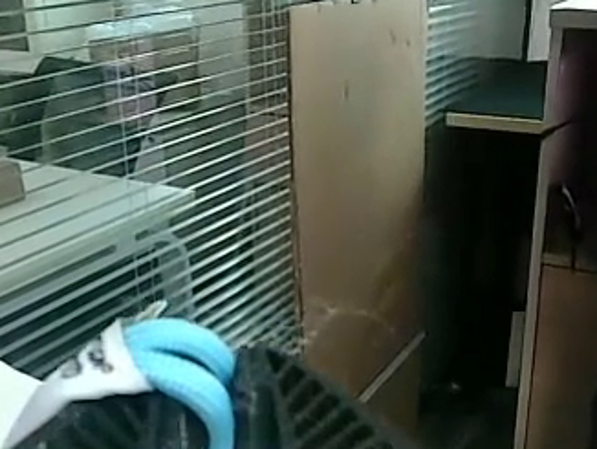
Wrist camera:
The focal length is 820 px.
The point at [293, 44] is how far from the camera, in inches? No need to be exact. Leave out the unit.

47

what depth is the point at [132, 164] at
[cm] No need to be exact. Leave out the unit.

101

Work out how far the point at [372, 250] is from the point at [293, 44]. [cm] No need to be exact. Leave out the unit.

44

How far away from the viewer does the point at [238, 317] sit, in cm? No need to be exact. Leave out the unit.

121

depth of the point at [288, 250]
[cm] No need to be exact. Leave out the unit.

129

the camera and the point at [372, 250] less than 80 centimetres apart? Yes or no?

No

